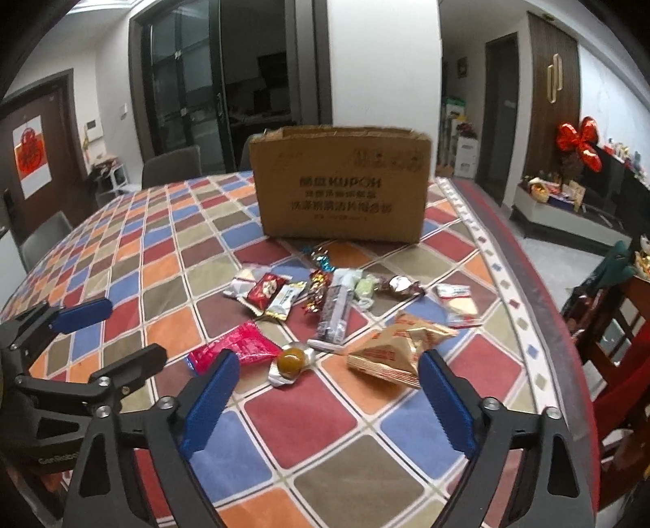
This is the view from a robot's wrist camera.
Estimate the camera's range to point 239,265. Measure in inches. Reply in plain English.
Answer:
Seen from the camera, point 239,265 lies at a depth of 12.7 inches.
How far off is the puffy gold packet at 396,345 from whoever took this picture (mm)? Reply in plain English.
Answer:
The puffy gold packet at 396,345 has a depth from the camera of 177 millimetres.
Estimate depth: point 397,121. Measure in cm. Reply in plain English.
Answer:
Point 397,121 is at a depth of 112.8 centimetres.
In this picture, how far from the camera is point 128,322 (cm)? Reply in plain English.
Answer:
Looking through the camera, point 128,322 is about 24.7 centimetres away.
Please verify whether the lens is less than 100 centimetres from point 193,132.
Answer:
nope
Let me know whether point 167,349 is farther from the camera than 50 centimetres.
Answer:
nope
